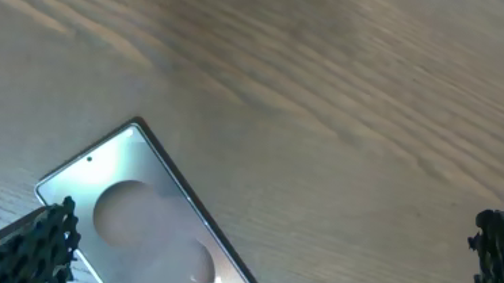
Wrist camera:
Should the TCP slide left or right to align with the phone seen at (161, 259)? Answer in JSON.
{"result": "left"}

Approach-axis distance from fingertips to the phone, please. In centimetres, please. Roughly is fine. Answer in JSON.
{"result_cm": 15}

Relative to the claw's center line in the wrist camera, how far up or down is the phone in centimetres? Roughly is fine. Answer in JSON. Use signs: + is down.
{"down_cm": 18}

